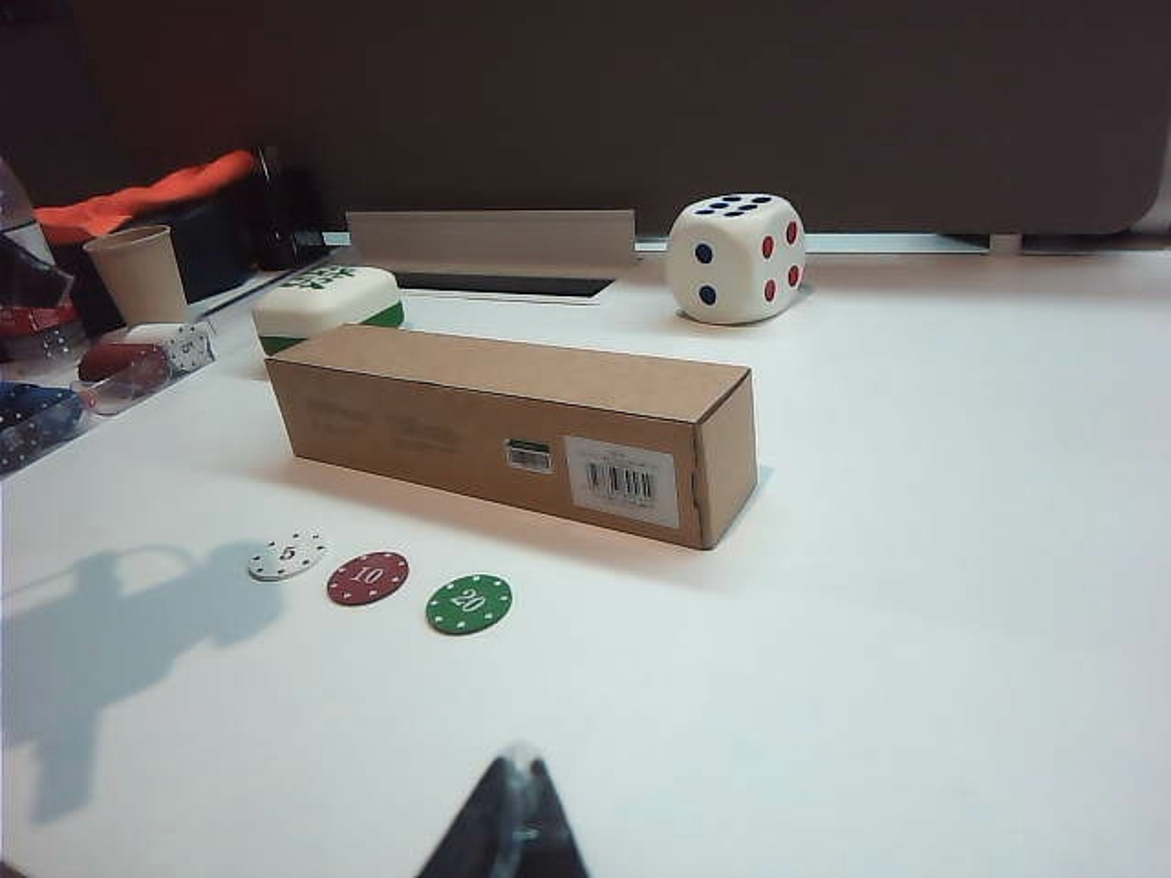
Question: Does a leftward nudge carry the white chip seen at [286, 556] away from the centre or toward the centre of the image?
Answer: Away from the centre.

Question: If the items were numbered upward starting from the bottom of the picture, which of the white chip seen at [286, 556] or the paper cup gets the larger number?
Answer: The paper cup.

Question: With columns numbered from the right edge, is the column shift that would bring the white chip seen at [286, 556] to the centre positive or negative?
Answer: Negative.

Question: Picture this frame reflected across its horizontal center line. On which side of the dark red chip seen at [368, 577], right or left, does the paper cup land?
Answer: Left.

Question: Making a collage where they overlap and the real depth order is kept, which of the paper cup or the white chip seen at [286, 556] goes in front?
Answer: The white chip.

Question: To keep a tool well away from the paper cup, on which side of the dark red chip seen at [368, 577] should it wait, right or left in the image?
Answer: Right.

